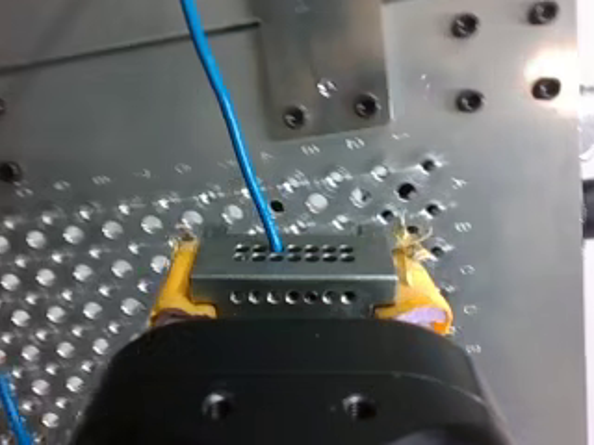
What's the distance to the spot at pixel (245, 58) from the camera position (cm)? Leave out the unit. 25.2
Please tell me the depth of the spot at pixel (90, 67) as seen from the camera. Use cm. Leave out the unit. 25.8
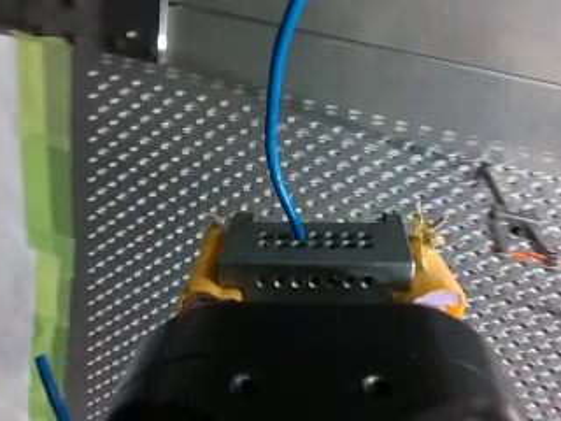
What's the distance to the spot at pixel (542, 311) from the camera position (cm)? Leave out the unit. 48.3
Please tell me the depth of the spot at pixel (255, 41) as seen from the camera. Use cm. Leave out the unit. 46.6
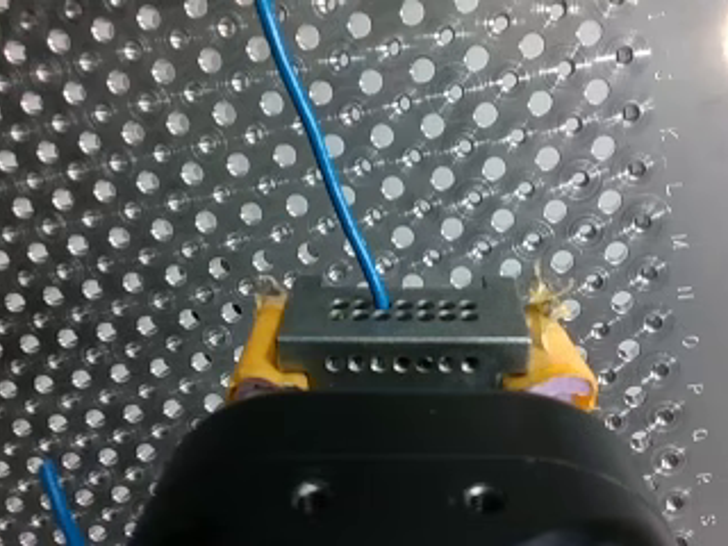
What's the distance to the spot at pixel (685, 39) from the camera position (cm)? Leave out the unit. 24.4
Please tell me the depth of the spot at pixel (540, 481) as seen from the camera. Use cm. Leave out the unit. 7.7
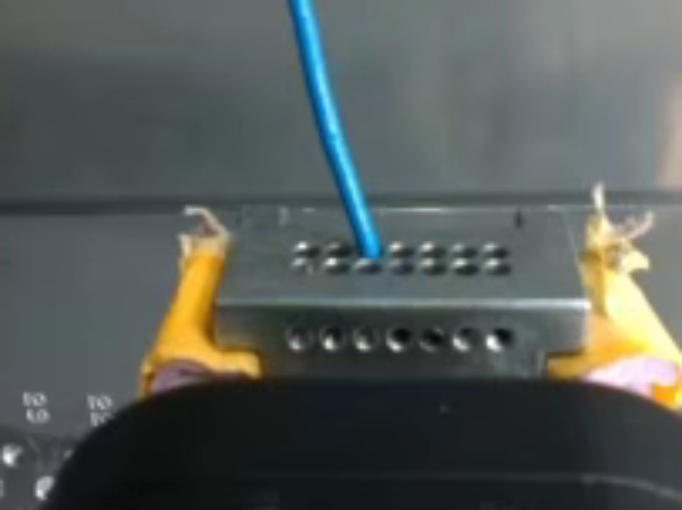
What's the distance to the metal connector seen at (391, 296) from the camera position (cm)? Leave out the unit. 11.5
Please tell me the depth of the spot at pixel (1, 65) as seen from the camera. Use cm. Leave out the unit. 26.3
